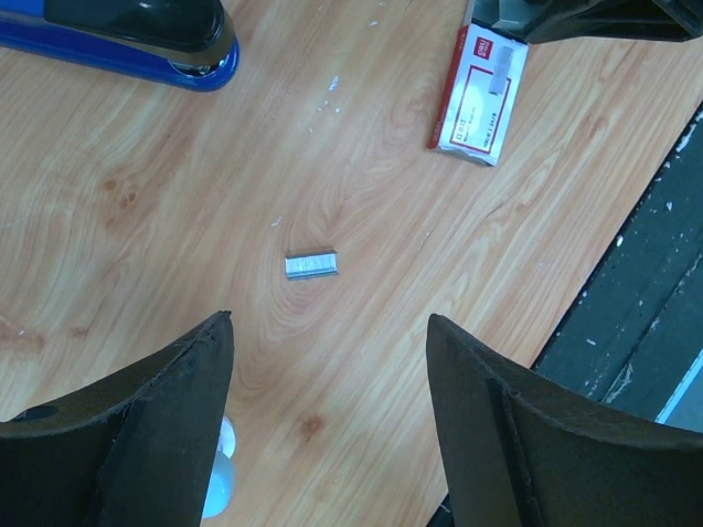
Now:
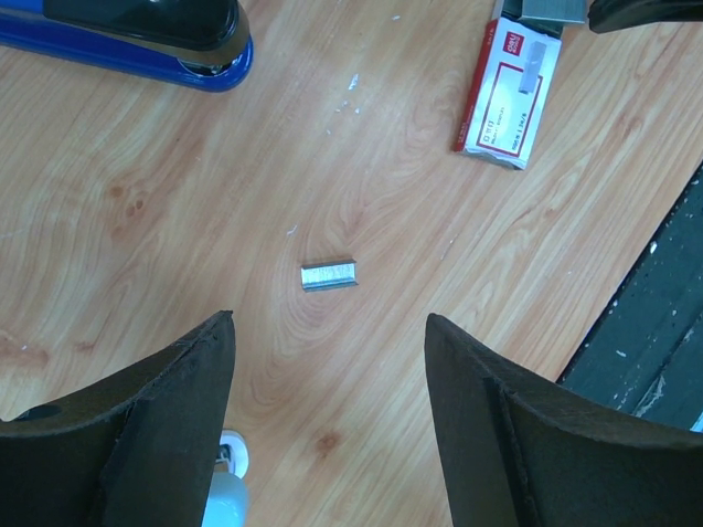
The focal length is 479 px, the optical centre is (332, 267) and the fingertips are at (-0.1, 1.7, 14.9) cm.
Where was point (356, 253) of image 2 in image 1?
[337, 244]
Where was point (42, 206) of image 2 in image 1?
[39, 197]
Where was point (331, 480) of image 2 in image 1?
[315, 462]
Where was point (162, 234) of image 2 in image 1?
[153, 225]
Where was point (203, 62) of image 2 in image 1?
[192, 63]
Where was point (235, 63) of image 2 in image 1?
[222, 64]
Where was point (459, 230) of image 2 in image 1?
[435, 223]
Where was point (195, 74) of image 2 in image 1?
[185, 75]
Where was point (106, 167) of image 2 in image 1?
[100, 161]
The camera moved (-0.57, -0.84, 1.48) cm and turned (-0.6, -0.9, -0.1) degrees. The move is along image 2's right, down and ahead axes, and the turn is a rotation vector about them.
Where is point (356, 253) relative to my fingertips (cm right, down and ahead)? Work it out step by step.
Match in image 1: (337, 244)
Lens distortion: small
With the camera's turn undone = (337, 244) rotated by (0.6, 0.9, 0.1) degrees = (345, 239)
Shift in y = 239 - 253 = -14 px
Pixels from centre = 239 - 267 = -28 px
Depth = (focal length · move down - pixels from centre · move ahead) / shift = (479 · (-0.84) - (-28) · 1.48) / (-14) = (-402.36 - (-41.44)) / (-14) = -360.92 / (-14) = 25.8 cm
Right of the camera = (x - centre x) · depth / focal length = (356 - 332) · 25.8 / 479 = 1.3 cm
Down from the camera = (y - centre y) · depth / focal length = (253 - 267) · 25.8 / 479 = -0.8 cm
From the fingertips = (right, down, depth) - fingertips = (1.3, -0.8, 25.8) - (-0.1, 1.7, 14.9) = (1.4, -2.5, 10.9) cm
Is that point where the fingertips would close? no
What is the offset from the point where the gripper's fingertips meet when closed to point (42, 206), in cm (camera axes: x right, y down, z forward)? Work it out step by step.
Match in image 1: (39, 197)
Lens distortion: small
With the camera's turn undone = (39, 197) rotated by (0.6, 0.9, 0.1) degrees = (49, 192)
Shift in y = 192 - 206 = -14 px
Pixels from centre = 192 - 267 = -75 px
Depth = (focal length · move down - pixels from centre · move ahead) / shift = (479 · (-0.84) - (-75) · 1.48) / (-14) = (-402.36 - (-111)) / (-14) = -291.36 / (-14) = 20.8 cm
Right of the camera ≈ -12.8 cm
Down from the camera ≈ -2.7 cm
From the fingertips = (right, down, depth) - fingertips = (-12.8, -2.7, 20.8) - (-0.1, 1.7, 14.9) = (-12.7, -4.4, 5.9) cm
Is that point where the fingertips would close? no
